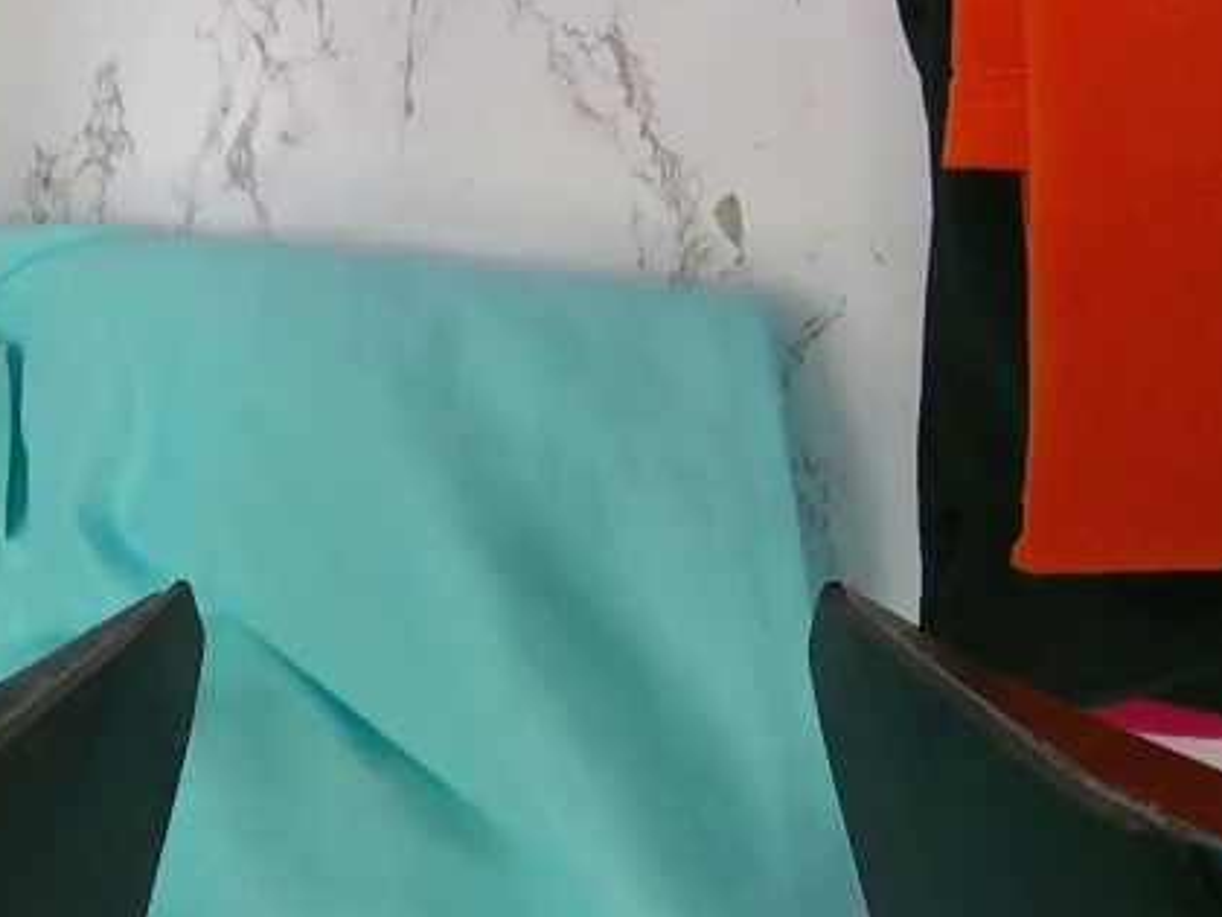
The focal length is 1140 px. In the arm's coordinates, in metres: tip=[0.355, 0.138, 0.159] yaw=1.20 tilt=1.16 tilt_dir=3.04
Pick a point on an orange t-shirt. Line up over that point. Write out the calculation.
Orange t-shirt: pixel (1220, 167)
Where the gripper would land: (823, 657)
Gap right in the picture ~ 0.090 m
Gap up in the picture ~ 0.072 m
Picture right, in the arm's axes = (cos(yaw), sin(yaw)) = (cos(1.20), sin(1.20)) = (0.362, 0.932)
Picture up, in the arm's axes = (-sin(yaw), cos(yaw)) = (-0.932, 0.362)
Move = gap right * picture right + gap up * picture up = 0.090 * (0.362, 0.932) + 0.072 * (-0.932, 0.362) = (-0.035, 0.110) m
Goal = tip + move = (0.355, 0.138) + (-0.035, 0.110) = (0.320, 0.248) m
Distance to move = sqrt((-0.035)**2 + 0.110**2) = 0.115 m
Lined up already (within 0.02 m)? 0.115 >= 0.02, so no
